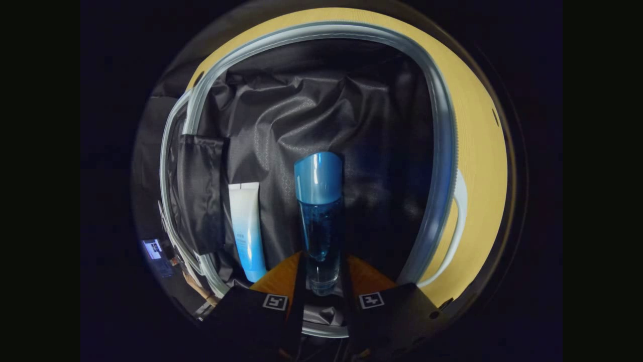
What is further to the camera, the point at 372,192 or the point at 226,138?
the point at 226,138

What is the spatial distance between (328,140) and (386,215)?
8.3cm

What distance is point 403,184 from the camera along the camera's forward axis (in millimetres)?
109

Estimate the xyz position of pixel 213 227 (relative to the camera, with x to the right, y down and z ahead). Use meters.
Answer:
(-0.131, 0.059, 0.151)

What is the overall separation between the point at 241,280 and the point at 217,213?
103 millimetres

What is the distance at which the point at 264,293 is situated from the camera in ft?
0.21

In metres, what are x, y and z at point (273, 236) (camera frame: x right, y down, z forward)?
(-0.052, 0.063, 0.153)

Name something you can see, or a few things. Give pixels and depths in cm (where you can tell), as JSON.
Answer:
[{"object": "blue bottle", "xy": [318, 200], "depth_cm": 10.4}, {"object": "tube", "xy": [246, 226], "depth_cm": 14.8}, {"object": "suitcase handle", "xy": [459, 211]}]

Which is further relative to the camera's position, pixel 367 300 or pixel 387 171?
pixel 387 171

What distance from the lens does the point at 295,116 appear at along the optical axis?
13.2cm

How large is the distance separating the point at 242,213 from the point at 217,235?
5.9 cm

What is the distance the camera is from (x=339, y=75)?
114 millimetres

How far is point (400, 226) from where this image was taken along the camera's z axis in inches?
4.32

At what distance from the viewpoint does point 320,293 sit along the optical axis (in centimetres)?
12.4

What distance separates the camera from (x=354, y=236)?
5.02 inches

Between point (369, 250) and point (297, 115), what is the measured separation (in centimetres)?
15.0

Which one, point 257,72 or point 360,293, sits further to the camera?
point 257,72

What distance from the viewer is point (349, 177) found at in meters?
0.13
